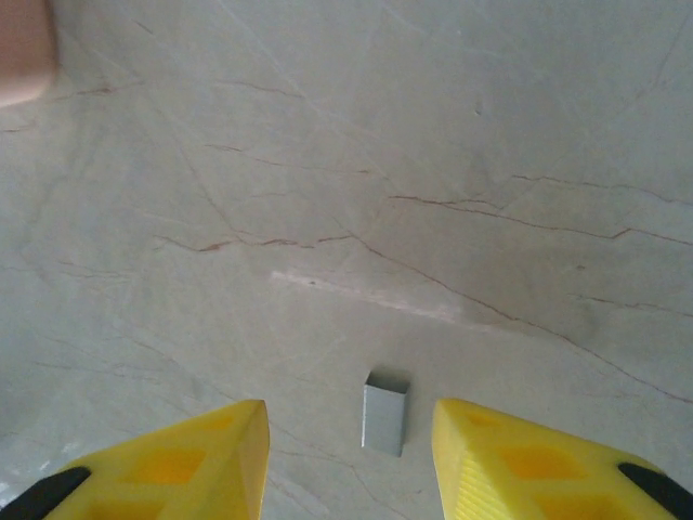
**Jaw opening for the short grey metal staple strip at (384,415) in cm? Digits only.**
1.4

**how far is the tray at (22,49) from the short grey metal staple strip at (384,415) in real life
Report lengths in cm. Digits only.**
14.4

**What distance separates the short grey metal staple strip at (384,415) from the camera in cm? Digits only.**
13.2

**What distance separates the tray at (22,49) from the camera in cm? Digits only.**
11.1

